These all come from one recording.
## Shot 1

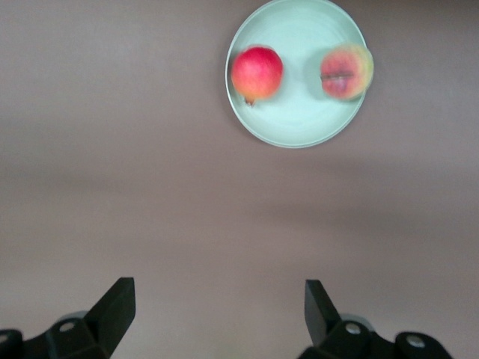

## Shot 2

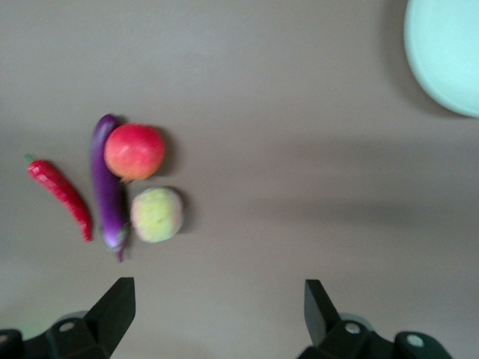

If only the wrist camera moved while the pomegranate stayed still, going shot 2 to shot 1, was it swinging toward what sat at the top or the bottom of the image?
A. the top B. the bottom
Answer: B. the bottom
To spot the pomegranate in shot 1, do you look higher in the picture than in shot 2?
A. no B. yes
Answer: B. yes
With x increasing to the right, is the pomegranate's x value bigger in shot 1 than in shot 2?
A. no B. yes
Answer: B. yes
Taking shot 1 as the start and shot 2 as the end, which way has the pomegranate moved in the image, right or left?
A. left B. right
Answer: A. left
